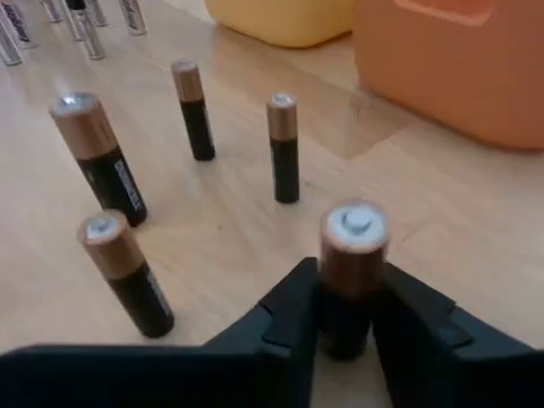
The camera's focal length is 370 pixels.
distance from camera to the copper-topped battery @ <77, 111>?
~10.4 cm

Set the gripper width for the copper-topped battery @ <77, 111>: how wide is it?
~1.4 cm

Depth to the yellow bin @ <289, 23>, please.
~23.9 cm

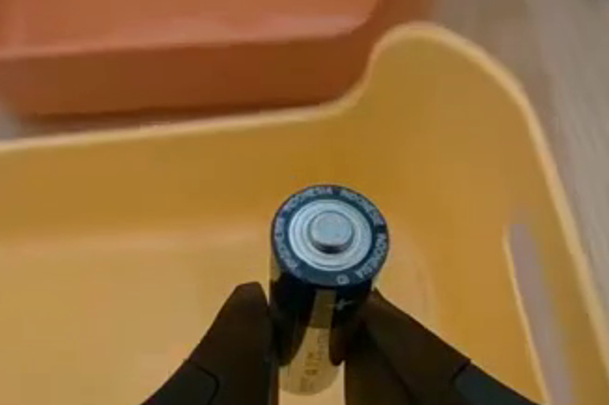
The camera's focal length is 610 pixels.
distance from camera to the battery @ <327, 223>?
~7.8 cm

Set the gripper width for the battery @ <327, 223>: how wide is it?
~1.3 cm

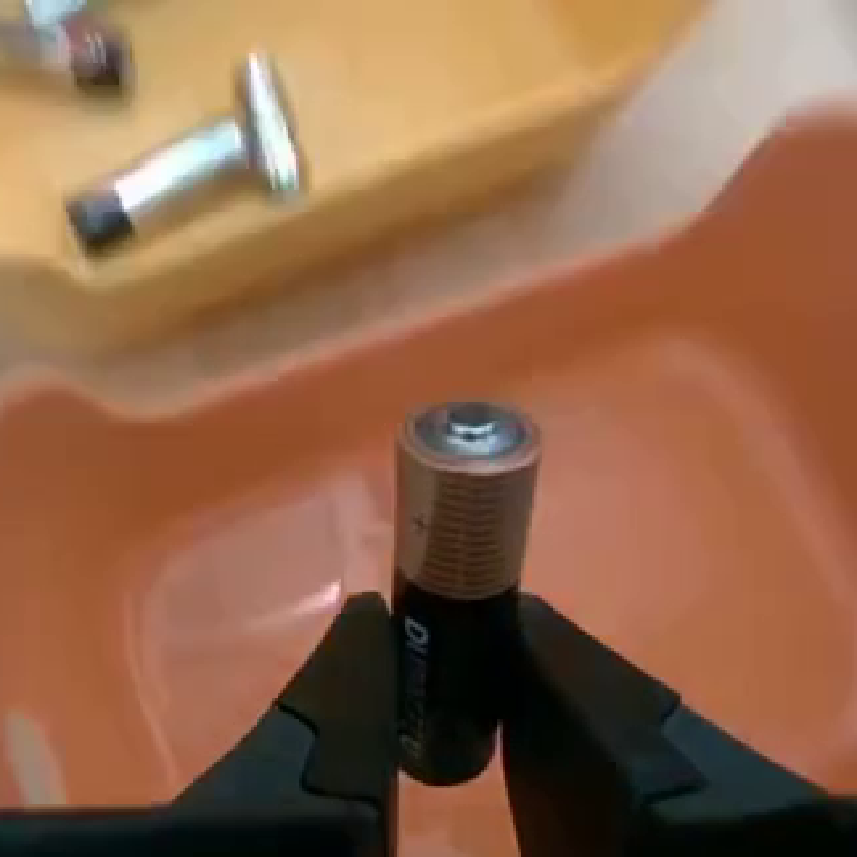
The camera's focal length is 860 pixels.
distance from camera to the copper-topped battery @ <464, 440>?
~8.2 cm

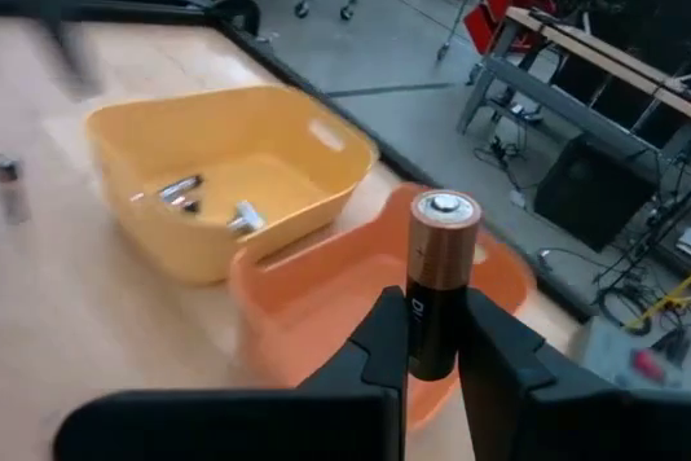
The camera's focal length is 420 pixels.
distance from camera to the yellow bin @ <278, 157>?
~44.5 cm

